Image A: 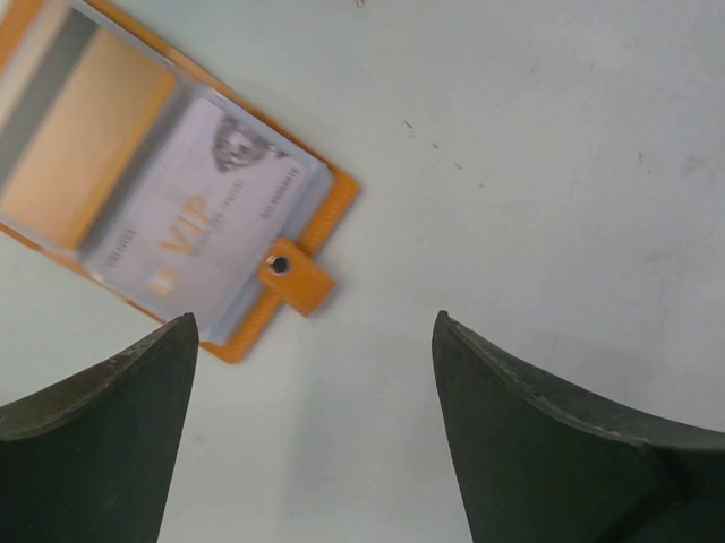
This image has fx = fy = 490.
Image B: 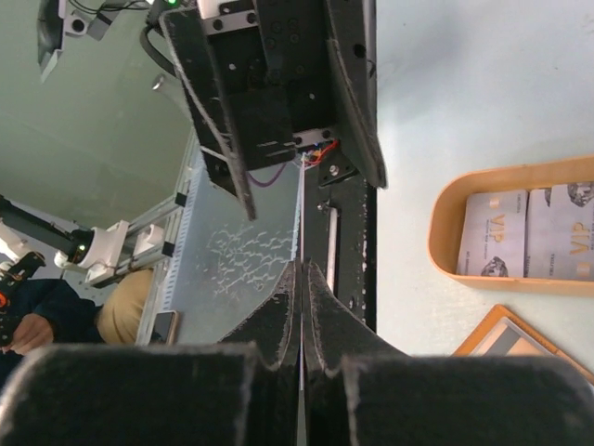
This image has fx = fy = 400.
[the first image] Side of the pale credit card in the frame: left.
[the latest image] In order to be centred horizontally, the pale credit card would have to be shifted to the left.
